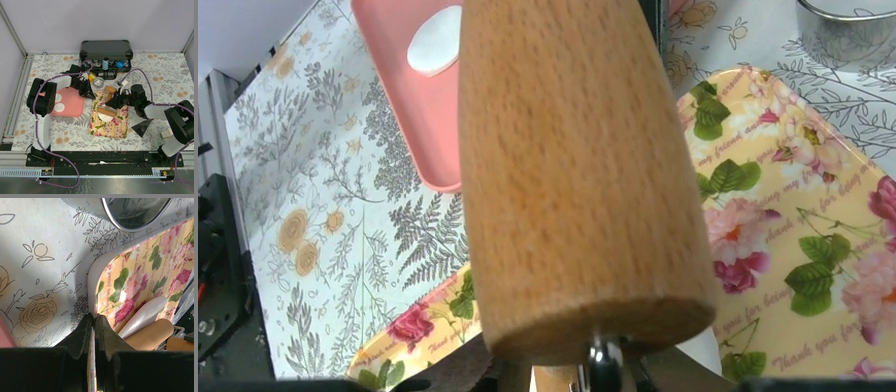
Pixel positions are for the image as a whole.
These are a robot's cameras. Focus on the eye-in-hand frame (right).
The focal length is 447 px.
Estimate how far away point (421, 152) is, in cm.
31.8
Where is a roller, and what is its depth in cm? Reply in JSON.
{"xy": [573, 170], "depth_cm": 7.3}
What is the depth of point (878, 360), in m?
0.166
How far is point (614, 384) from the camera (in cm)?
7.3
